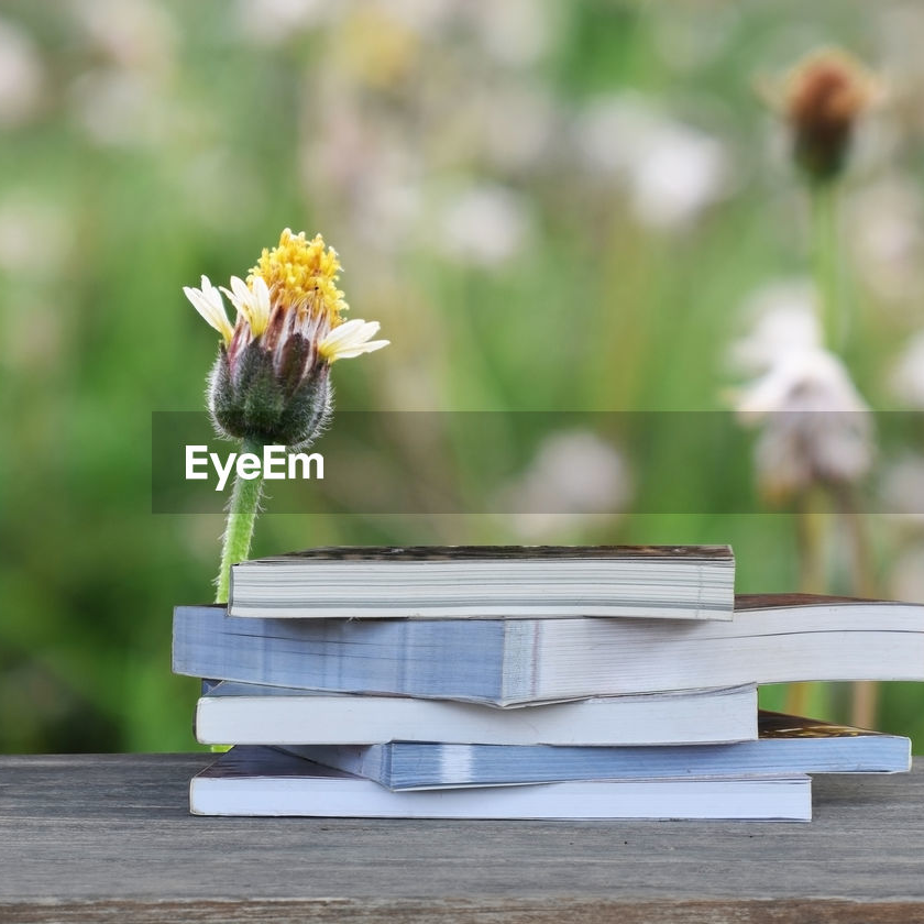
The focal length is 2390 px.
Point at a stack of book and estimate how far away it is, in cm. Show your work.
Location: (528, 688)
Edges: (173, 666), (922, 677)
Size in the image = sqrt((922 - 173)^2 + (677 - 666)^2) = 749 px
Physical size: about 5.8 cm
Distance from the camera = focal length * physical size / size in the image = 2390 * 5.8 / 749 = 18.5 cm
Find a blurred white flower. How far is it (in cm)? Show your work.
Location: (806, 425)
Edges: (796, 351), (814, 485)
Size in the image = sqrt((814 - 796)^2 + (485 - 351)^2) = 135 px
Physical size: about 1.4 cm
Distance from the camera = focal length * physical size / size in the image = 2390 * 1.4 / 135 = 24.8 cm
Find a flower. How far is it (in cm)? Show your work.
Location: (282, 344)
Edges: (256, 440), (304, 237)
Size in the image = sqrt((304 - 256)^2 + (440 - 237)^2) = 209 px
Physical size: about 1.7 cm
Distance from the camera = focal length * physical size / size in the image = 2390 * 1.7 / 209 = 19.4 cm
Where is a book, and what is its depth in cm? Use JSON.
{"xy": [562, 651], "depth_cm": 18.2}
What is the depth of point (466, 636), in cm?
18.2
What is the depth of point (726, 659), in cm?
18.7
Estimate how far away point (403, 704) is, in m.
0.184
